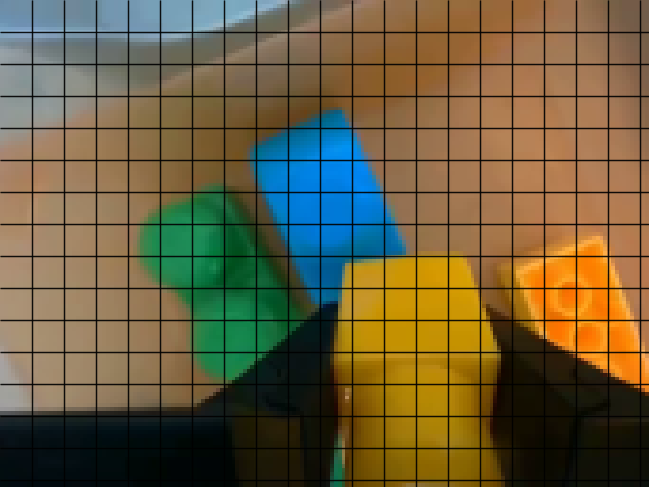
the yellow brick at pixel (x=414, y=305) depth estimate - 4 inches
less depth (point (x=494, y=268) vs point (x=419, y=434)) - point (x=419, y=434)
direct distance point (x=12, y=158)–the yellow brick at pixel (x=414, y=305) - 6 inches
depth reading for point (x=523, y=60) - 6 inches
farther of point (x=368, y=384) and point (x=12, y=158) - point (x=12, y=158)
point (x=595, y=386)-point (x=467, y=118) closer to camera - point (x=595, y=386)
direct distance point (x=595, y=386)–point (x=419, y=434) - 1 inch
